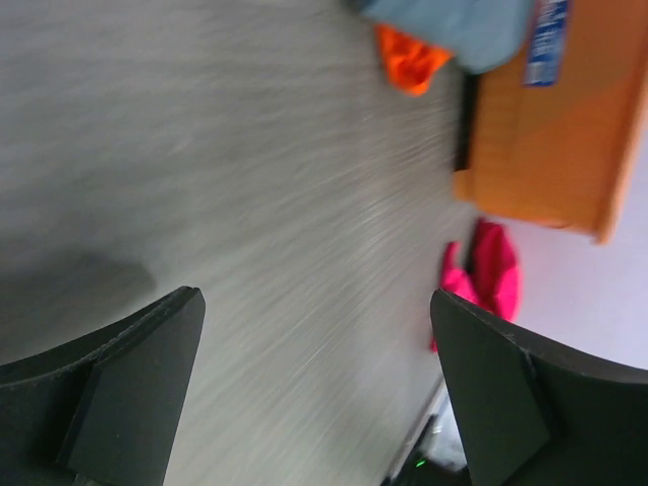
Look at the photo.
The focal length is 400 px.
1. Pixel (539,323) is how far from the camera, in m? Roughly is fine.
0.73 m.
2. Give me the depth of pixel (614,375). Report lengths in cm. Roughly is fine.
6 cm.
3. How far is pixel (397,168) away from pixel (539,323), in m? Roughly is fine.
0.56 m.
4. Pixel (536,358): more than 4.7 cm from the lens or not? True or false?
True.
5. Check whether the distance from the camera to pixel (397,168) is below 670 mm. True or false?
True.
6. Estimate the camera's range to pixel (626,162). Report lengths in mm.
360 mm.
